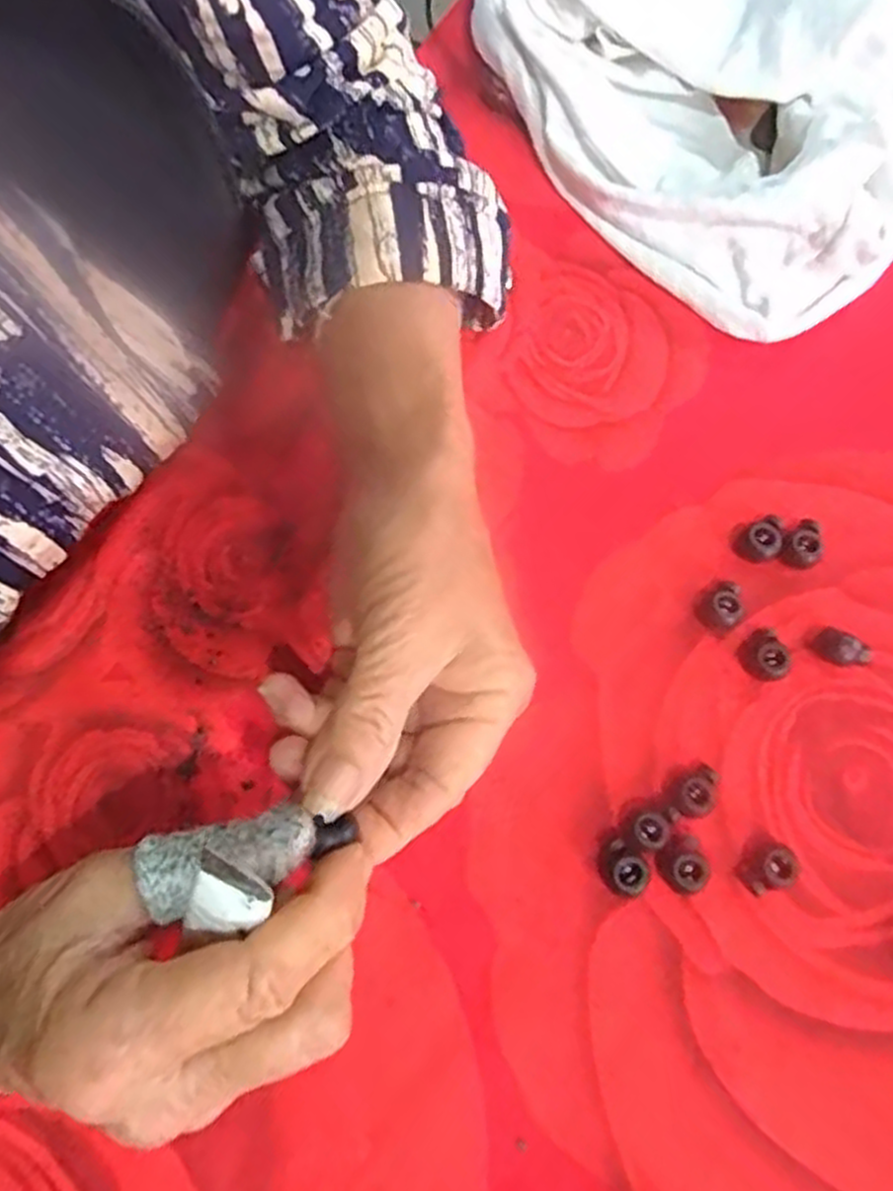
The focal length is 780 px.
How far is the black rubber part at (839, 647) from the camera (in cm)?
29.1
